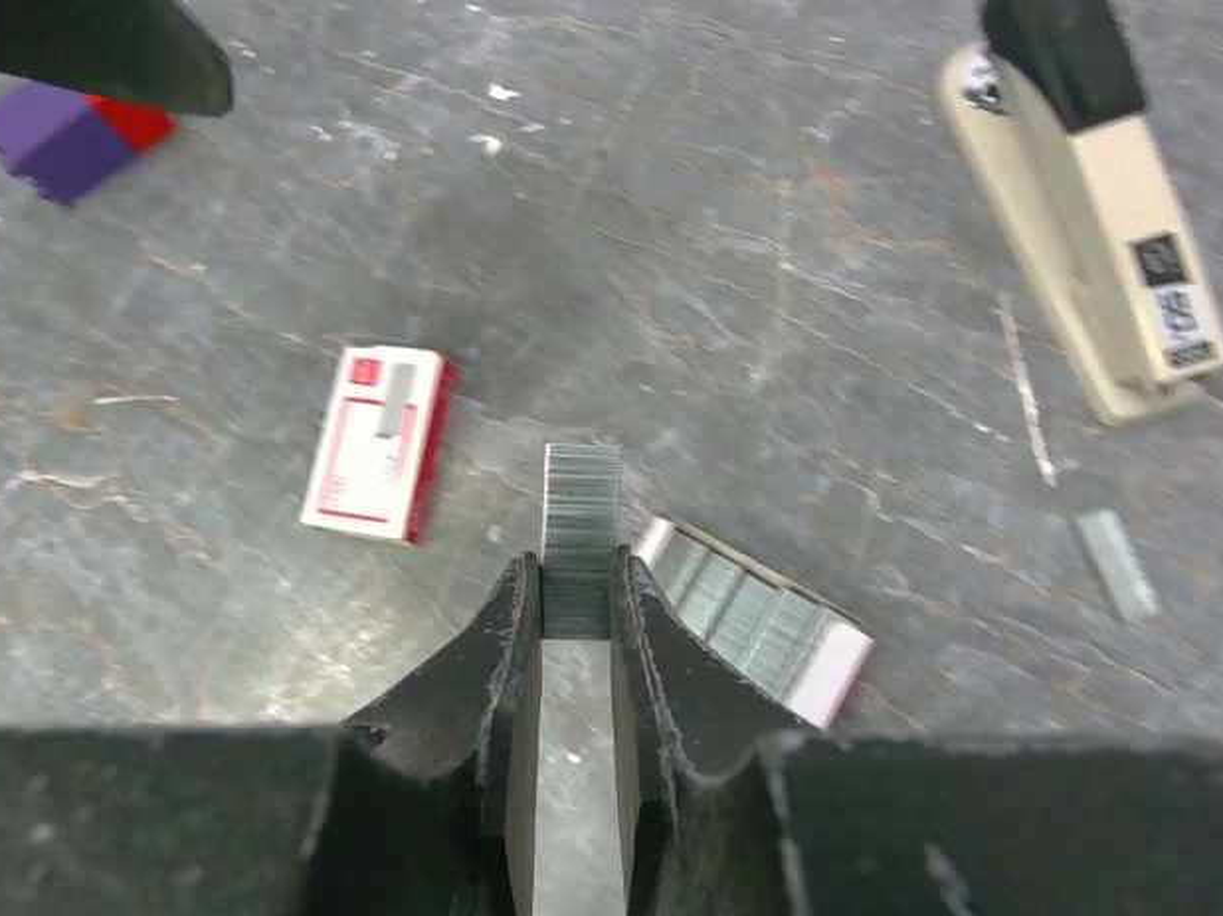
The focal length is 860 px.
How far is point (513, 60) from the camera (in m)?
0.352
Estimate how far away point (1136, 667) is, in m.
0.263
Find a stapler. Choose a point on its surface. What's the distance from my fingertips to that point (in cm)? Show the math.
Where the fingertips would meet: pixel (578, 574), depth ≈ 15.0 cm
Stapler: pixel (1043, 93), depth ≈ 26.7 cm
Forward = object depth - fingertip depth = 26.7 - 15.0 = 11.7 cm
Right of the fingertips ≈ 14.5 cm
Down from the fingertips ≈ -13.7 cm
Distance = √(forward² + right² + down²) = √(11.7² + 14.5² + (-13.7)²) = 23.1 cm
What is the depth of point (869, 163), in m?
0.319
